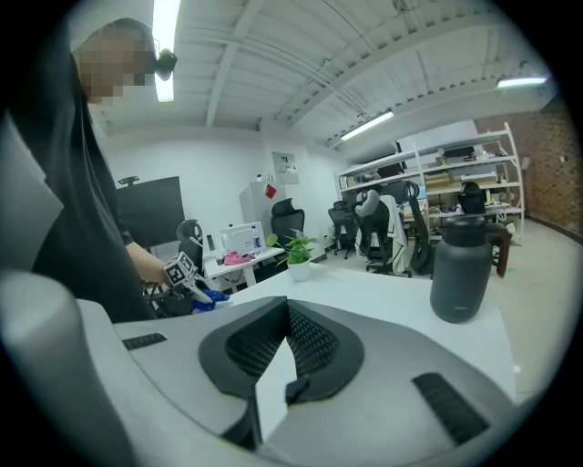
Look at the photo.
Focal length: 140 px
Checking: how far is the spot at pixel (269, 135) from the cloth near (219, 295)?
Roughly 2.58 metres.
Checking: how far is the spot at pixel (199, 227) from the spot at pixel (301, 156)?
Roughly 2.26 metres.
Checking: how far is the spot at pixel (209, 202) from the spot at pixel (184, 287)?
Roughly 1.73 metres.
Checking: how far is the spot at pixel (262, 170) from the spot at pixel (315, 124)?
Roughly 1.65 metres.
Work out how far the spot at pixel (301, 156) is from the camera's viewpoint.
Roughly 2.52 metres.
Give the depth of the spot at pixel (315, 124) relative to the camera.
Roughly 2.54 metres.
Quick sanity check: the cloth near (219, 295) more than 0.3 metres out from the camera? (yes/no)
Yes.
